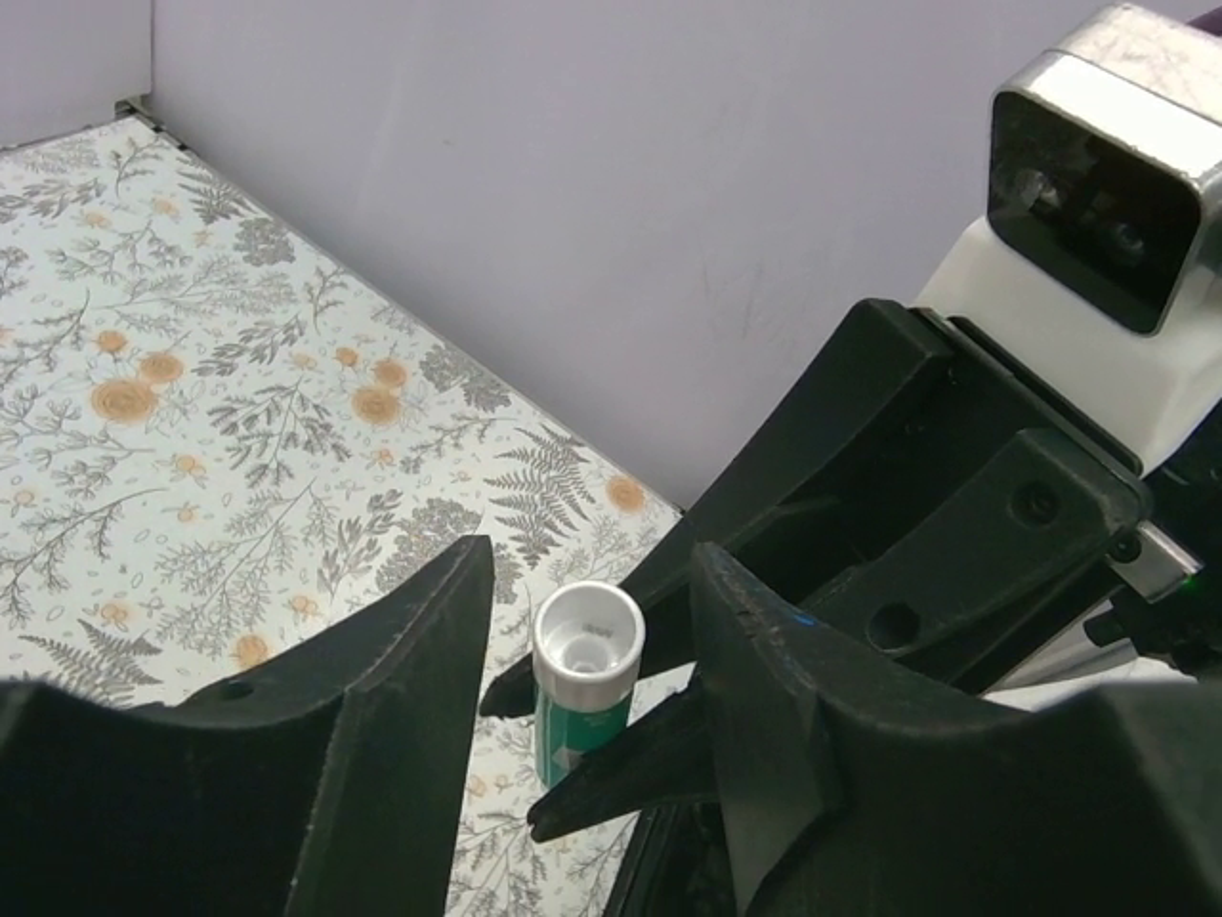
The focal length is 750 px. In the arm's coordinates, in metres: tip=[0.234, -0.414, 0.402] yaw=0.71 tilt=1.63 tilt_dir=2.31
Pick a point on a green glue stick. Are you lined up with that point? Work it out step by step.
Green glue stick: at (587, 635)
Spot straight below the gripper: below the image
Error right in the image ≈ -0.003 m
Error up in the image ≈ -0.022 m, after correcting for the viewing angle (in raw pixels, the point is above the landing spot)
Image right, in the arm's axes = (cos(yaw), sin(yaw)) = (cos(0.71), sin(0.71)) = (0.758, 0.652)
Image up, in the arm's axes = (-sin(yaw), cos(yaw)) = (-0.652, 0.758)
Move = error right * image right + error up * image up = -0.003 * (0.758, 0.652) + (-0.022) * (-0.652, 0.758) = (0.012, -0.019) m
Target = tip + move = (0.234, -0.414) + (0.012, -0.019) = (0.246, -0.433) m
Distance to move = sqrt(0.012^2 + (-0.019)^2) = 0.022 m
Lined up (within 0.02 m)? 0.022 >= 0.02, so no
